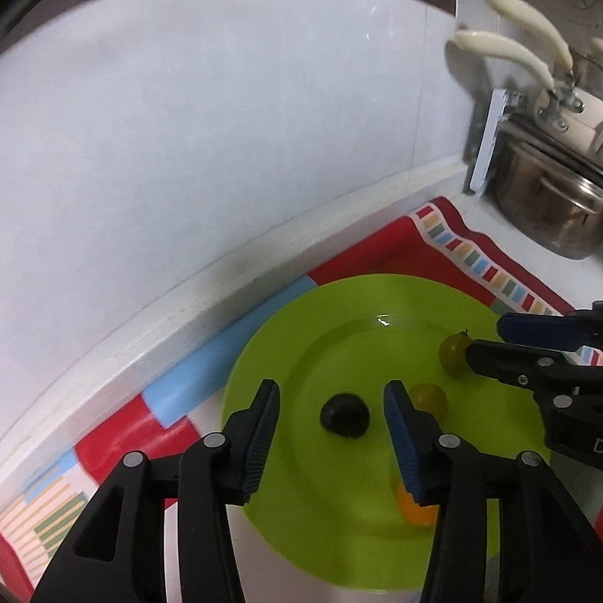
[request] Is the breadth of the dark round fruit seen at (x=343, y=415) smaller than 1 cm?
[reply] no
